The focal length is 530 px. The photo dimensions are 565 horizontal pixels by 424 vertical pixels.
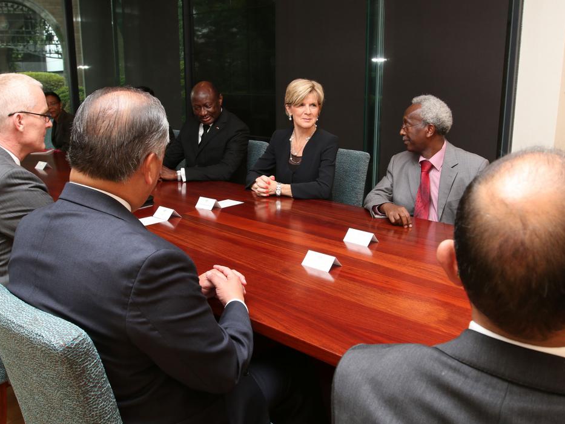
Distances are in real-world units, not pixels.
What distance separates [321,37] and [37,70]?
436 centimetres

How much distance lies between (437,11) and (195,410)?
4215mm

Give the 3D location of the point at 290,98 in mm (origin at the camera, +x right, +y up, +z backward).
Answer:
(60, 792, -3684)

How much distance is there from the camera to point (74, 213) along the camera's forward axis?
131 cm

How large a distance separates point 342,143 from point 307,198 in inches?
81.2

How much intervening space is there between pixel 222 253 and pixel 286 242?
303mm

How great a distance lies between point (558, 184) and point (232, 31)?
19.1 ft

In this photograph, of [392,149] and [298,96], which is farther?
[392,149]

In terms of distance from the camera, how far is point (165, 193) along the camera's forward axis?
11.5ft

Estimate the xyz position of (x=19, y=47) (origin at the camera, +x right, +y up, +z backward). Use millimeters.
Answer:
(-3519, 2202, -7151)

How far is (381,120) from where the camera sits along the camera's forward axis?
16.3 ft

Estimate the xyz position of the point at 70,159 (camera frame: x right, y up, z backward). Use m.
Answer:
(-0.55, 0.14, -1.39)

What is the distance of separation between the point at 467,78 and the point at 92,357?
4205 millimetres

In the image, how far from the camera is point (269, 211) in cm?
297

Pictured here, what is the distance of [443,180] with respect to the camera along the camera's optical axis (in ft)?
9.85

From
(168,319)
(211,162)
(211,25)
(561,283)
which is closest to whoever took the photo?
(561,283)

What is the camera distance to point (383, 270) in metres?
1.96

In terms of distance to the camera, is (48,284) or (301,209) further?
(301,209)

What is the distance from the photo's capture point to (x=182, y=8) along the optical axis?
656cm

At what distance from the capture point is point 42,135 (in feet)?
8.56

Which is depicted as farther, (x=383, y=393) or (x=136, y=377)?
(x=136, y=377)

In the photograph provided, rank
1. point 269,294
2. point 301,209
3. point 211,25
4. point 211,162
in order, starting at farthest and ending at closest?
point 211,25
point 211,162
point 301,209
point 269,294

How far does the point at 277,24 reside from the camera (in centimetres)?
552
